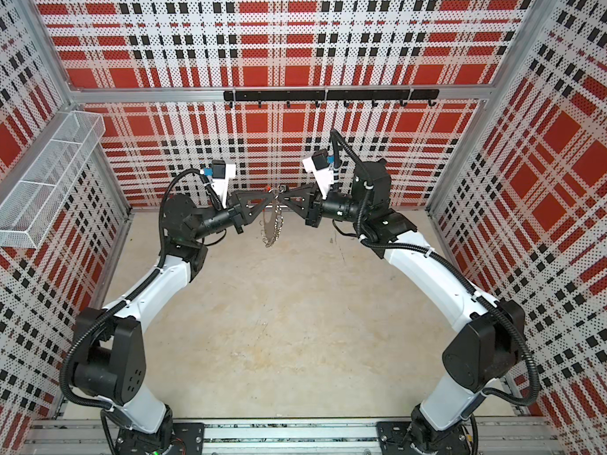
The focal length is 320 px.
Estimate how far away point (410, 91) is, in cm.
90.0
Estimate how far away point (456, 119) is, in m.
1.000
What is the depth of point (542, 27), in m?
0.779
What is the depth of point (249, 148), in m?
1.105
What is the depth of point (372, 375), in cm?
85.4
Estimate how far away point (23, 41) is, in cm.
77.7
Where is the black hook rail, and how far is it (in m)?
(404, 95), 0.910 m
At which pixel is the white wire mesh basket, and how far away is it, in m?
(24, 220), 0.698 m
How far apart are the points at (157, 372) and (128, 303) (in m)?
0.456
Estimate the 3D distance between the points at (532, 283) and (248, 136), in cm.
88.8
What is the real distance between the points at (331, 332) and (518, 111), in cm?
77.8
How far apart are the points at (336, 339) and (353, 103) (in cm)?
69.4
